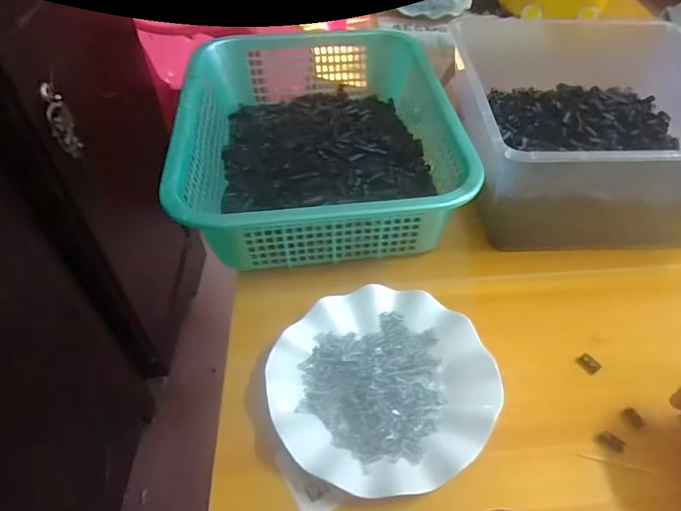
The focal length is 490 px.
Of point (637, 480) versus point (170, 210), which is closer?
point (637, 480)

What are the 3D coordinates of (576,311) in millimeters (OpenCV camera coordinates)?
(248, 59, 500)

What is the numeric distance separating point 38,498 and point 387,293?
53.4cm

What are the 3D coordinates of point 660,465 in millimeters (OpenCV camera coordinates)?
(248, 163, 364)

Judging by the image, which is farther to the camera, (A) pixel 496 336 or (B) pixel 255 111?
(B) pixel 255 111

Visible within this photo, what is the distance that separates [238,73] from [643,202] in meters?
0.534

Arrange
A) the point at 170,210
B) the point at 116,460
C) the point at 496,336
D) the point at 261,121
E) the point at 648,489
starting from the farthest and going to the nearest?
the point at 116,460, the point at 261,121, the point at 496,336, the point at 170,210, the point at 648,489

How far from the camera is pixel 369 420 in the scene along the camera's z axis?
0.388 meters

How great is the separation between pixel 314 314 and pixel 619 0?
0.992 m

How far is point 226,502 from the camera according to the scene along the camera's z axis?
0.360 meters

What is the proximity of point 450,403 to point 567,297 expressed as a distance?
0.678ft

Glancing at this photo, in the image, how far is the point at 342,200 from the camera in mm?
537

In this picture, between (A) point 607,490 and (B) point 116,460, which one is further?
(B) point 116,460

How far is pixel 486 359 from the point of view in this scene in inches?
16.25

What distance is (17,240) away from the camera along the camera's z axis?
0.615m

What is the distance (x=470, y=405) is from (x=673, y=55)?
1.715 ft

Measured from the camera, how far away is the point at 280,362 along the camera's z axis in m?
0.422

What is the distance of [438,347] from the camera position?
0.434 metres

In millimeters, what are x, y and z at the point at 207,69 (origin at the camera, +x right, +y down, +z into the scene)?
(-173, -244, 664)

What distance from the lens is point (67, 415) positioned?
0.710 metres

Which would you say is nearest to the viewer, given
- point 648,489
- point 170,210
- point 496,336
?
point 648,489

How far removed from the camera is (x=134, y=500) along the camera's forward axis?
2.805 ft

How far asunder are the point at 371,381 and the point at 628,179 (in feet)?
1.042
